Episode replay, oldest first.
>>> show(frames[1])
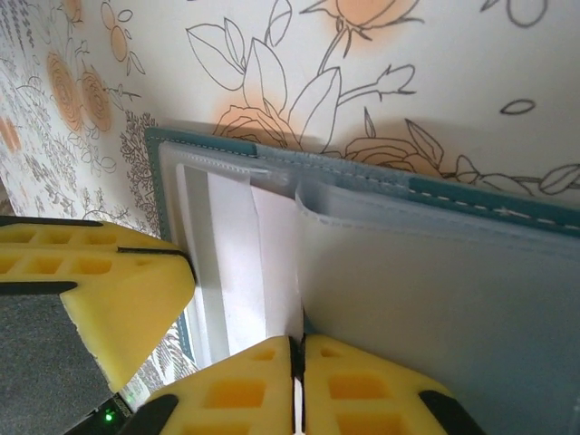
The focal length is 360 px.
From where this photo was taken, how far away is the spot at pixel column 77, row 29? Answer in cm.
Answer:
14.6cm.
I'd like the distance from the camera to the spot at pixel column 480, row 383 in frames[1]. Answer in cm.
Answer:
6.4cm.
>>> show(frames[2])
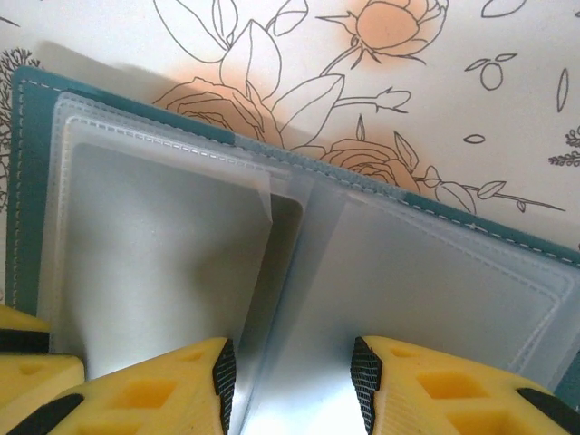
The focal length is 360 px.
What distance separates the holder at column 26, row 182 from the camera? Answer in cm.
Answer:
9.4cm.
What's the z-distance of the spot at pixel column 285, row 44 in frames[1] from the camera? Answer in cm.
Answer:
7.7cm.
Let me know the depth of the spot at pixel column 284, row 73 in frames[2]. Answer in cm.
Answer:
8.4cm.
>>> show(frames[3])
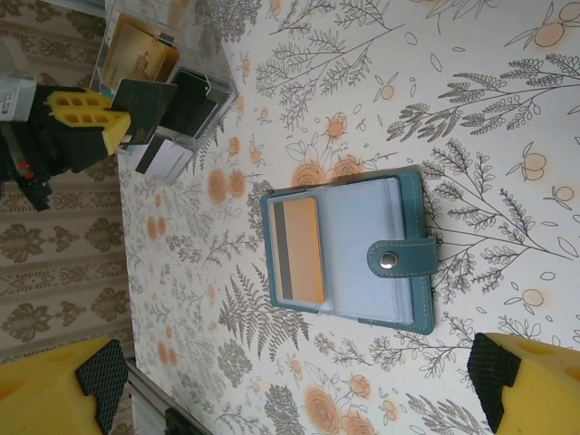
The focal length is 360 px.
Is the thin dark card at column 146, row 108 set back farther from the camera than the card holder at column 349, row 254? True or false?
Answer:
True.
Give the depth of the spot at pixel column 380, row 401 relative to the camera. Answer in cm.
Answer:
25.8cm.
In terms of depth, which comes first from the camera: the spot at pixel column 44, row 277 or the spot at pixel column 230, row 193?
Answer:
The spot at pixel column 230, row 193.
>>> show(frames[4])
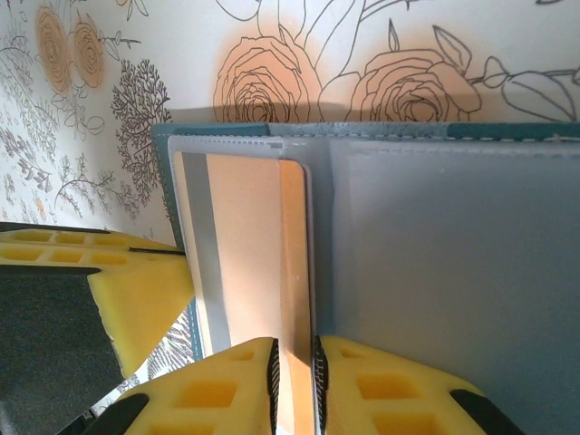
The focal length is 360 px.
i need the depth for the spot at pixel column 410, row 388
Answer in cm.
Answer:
6.7cm.
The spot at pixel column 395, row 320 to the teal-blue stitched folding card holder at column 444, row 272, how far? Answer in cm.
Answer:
1.7cm.
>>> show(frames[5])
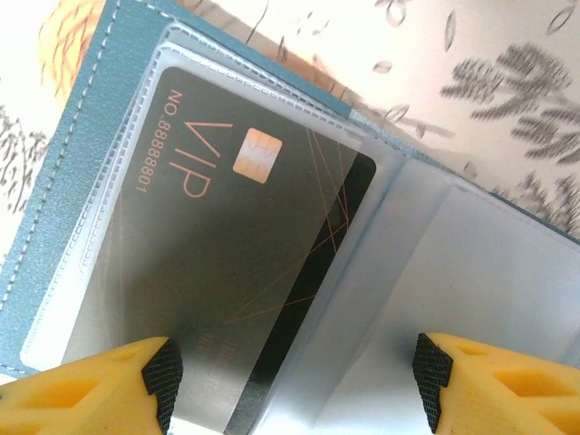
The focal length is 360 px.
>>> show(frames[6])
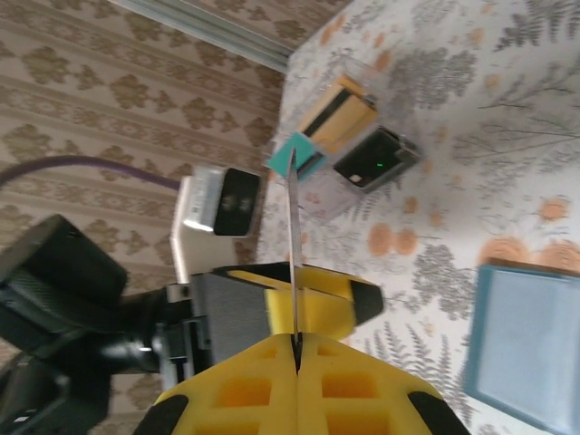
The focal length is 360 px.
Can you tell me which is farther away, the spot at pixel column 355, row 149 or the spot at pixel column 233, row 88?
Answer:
The spot at pixel column 233, row 88.
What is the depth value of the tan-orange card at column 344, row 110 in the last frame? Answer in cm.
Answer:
38.8cm.
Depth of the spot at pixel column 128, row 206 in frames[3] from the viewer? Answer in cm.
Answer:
64.0cm.
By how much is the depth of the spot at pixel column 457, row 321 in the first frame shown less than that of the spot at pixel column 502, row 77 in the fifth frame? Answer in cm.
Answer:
2.8cm.
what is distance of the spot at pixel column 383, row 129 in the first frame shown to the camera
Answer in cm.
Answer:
6.8cm.
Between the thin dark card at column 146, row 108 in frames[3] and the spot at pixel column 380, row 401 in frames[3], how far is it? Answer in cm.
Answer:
32.2cm.
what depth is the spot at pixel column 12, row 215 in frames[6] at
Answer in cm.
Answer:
58.9cm.
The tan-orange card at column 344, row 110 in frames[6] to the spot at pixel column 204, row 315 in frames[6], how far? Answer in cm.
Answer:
29.0cm.
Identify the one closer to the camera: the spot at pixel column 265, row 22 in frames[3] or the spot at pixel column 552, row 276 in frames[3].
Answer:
The spot at pixel column 552, row 276 in frames[3].
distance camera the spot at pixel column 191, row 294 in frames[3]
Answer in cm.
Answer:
47.6cm.
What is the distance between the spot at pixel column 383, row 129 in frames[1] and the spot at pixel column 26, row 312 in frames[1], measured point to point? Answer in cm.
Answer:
9.3cm.
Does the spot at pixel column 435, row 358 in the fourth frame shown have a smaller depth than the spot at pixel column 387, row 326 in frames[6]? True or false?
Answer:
True.
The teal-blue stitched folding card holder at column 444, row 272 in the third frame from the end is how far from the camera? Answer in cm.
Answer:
6.7cm.
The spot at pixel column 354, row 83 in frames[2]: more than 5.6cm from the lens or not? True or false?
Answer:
True.
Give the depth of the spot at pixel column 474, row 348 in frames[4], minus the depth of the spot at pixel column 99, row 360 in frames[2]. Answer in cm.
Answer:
-3.4cm.
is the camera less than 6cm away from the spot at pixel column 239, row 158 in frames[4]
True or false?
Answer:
False.
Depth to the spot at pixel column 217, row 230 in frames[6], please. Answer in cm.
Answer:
20.8cm.
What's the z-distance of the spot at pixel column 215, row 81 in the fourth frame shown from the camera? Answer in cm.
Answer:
10.5cm.
